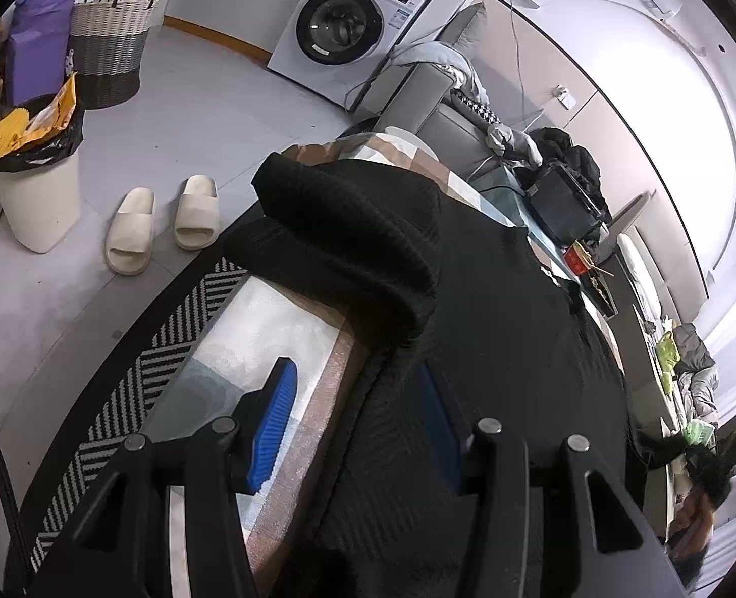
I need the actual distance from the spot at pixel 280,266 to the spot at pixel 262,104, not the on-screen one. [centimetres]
154.3 cm
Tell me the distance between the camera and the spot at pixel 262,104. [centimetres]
131.9 cm
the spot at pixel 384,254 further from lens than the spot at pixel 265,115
no
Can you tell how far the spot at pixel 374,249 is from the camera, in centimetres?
23.1 cm
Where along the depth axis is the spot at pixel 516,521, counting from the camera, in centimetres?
4.6 cm
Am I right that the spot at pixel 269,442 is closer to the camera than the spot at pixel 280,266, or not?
yes
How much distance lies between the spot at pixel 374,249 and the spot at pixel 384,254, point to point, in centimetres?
0.9 cm
